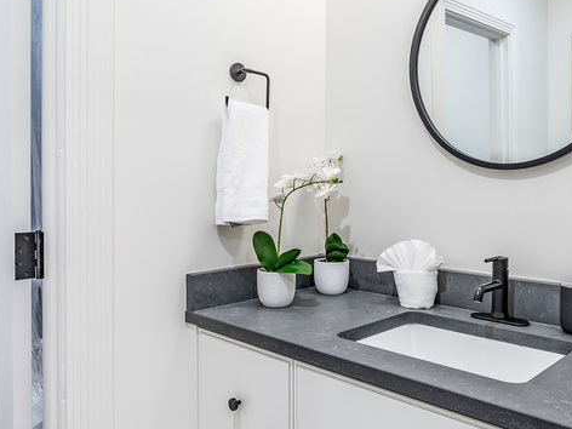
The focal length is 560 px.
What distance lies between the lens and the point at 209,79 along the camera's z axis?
62.3 inches

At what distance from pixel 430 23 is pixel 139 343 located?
118 cm

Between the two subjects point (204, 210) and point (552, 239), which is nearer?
point (552, 239)

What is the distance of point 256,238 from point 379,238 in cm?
41

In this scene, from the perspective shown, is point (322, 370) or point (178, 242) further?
point (178, 242)

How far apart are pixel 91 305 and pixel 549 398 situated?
1036 mm

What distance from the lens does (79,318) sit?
1.40 metres

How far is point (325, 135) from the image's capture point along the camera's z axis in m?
1.90

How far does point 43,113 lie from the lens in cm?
140

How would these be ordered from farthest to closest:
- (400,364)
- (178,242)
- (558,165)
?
(178,242) > (558,165) > (400,364)

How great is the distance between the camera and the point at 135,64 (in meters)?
1.44

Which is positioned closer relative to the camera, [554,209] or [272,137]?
[554,209]

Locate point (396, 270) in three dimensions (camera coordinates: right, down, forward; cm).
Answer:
(32, 16, 155)

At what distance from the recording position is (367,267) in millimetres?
1772

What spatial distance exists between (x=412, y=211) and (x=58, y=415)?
1.05 metres

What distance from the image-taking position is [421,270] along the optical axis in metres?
1.52

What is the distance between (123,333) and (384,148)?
90cm

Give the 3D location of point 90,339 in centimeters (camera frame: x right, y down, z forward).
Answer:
(-45, 29, 142)

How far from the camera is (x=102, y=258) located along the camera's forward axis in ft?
4.66

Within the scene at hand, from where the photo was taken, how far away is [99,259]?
55.7 inches

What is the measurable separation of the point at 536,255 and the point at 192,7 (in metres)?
1.13

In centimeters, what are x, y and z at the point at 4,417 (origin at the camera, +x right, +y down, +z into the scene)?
(-66, 48, 148)

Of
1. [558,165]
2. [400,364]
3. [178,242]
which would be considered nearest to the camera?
[400,364]
